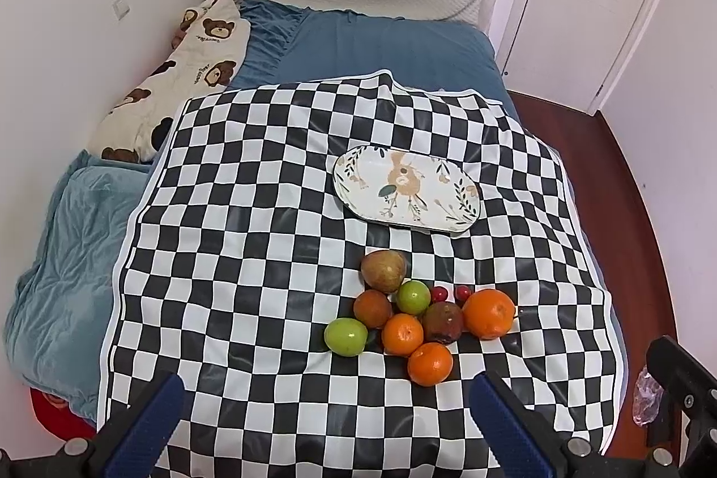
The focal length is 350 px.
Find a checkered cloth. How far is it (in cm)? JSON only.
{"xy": [265, 284], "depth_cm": 50.4}
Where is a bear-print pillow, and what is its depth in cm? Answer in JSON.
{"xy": [178, 73], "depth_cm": 111.9}
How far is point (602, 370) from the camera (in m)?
0.41
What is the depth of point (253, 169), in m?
0.56
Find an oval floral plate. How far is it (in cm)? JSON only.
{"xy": [406, 187], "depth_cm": 60.3}
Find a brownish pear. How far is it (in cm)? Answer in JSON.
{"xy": [382, 270], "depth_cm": 48.8}
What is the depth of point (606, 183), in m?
1.52
